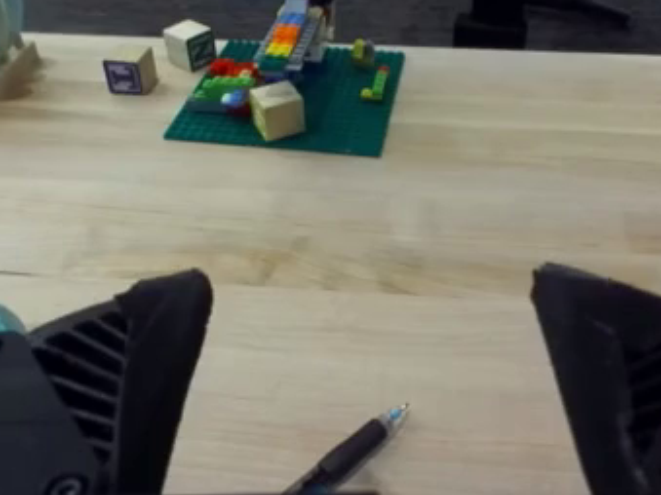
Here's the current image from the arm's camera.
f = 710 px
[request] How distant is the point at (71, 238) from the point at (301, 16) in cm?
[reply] 22.2 centimetres
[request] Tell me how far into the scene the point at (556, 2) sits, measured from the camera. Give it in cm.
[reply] 267.2 centimetres
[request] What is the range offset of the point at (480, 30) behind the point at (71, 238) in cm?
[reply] 99.0 centimetres
